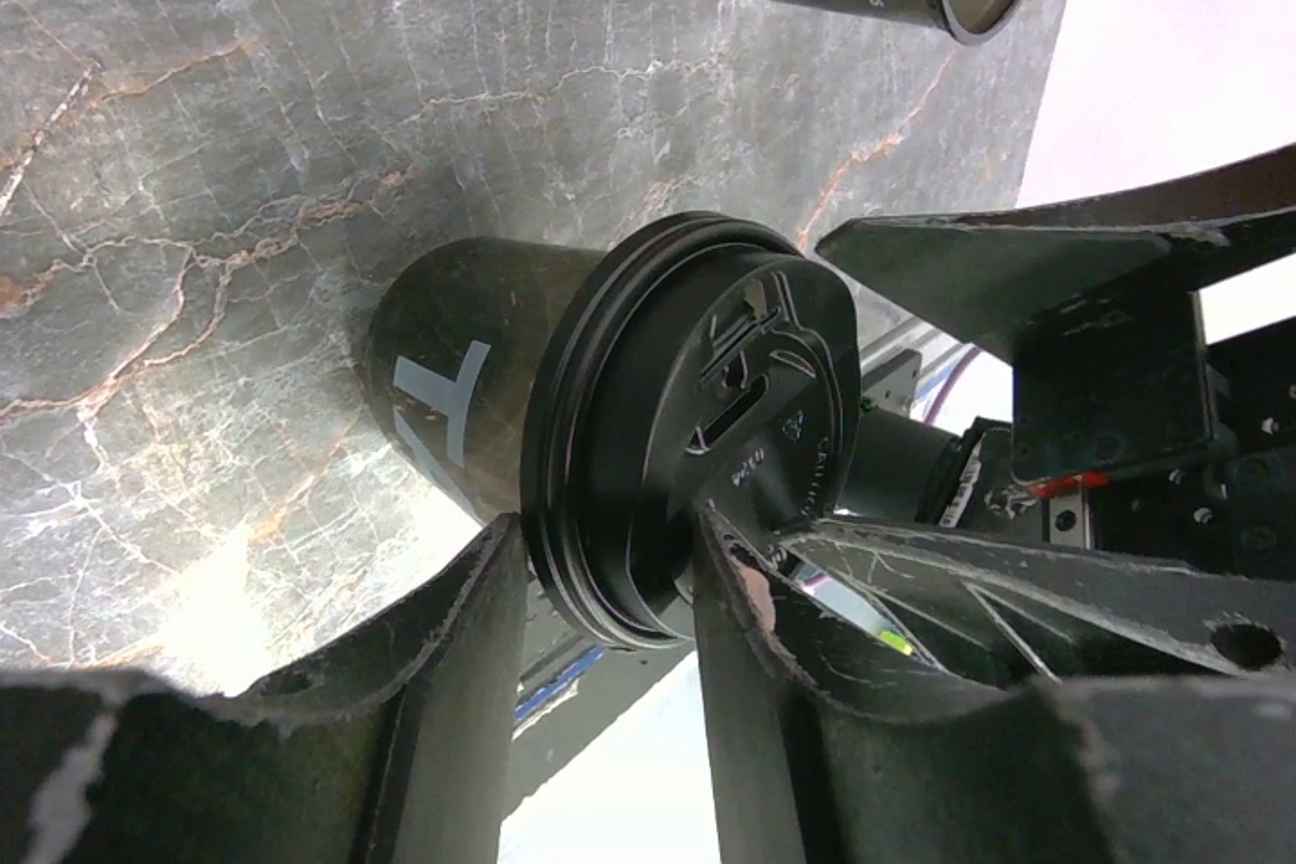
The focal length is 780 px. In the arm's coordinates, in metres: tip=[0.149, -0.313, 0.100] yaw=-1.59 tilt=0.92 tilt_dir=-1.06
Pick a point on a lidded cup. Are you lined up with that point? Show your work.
Lidded cup: pixel (652, 440)
Where the gripper would land if lowered straight down: (606, 531)
Offset right in the image: about -0.001 m
Offset up in the image: about 0.024 m
Image right, in the arm's axes = (cos(yaw), sin(yaw)) = (cos(-1.59), sin(-1.59)) = (-0.019, -1.000)
Image up, in the arm's axes = (-sin(yaw), cos(yaw)) = (1.000, -0.019)
Move = offset right * image right + offset up * image up = -0.001 * (-0.019, -1.000) + 0.024 * (1.000, -0.019) = (0.024, 0.001) m
Target = tip + move = (0.149, -0.313) + (0.024, 0.001) = (0.173, -0.312) m
Length of the move = sqrt(0.024^2 + 0.001^2) = 0.024 m
Lined up (within 0.02 m)? 0.024 >= 0.02, so no
